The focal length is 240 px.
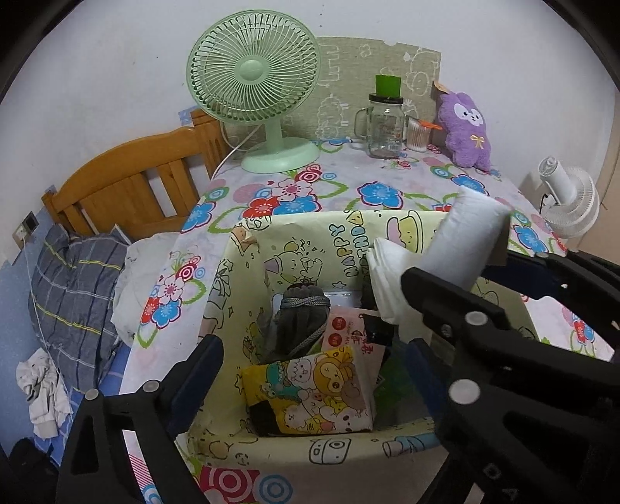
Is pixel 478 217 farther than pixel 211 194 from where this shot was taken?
No

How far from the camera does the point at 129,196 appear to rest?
0.591m

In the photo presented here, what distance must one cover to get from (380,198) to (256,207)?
19.6 cm

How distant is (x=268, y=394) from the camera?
0.126 meters

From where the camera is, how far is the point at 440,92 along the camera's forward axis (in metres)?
0.414

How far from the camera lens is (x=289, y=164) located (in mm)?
436

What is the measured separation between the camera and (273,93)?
0.294 meters

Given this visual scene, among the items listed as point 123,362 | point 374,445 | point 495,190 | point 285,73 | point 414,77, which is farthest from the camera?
point 123,362

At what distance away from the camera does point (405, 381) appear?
0.145 metres

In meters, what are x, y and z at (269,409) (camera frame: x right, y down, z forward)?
(-0.026, 0.083, 0.124)

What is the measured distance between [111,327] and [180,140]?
22.46 inches

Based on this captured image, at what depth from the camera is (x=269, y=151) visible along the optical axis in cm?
46.0

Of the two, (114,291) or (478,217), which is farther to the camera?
(114,291)

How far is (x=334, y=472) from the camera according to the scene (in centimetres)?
6.8

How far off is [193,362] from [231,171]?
475 mm

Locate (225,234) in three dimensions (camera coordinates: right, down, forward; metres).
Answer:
(-0.124, -0.052, 0.322)

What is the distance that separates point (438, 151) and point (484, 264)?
0.578 meters

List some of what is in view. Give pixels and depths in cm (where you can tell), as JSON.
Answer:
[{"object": "striped pillow", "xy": [74, 286]}, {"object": "glossy flower-print tablecloth", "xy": [388, 182], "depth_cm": 39.0}, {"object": "wooden headboard", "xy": [128, 182], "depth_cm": 55.2}, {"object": "cartoon-print tissue pack", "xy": [310, 396], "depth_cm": 11.9}]
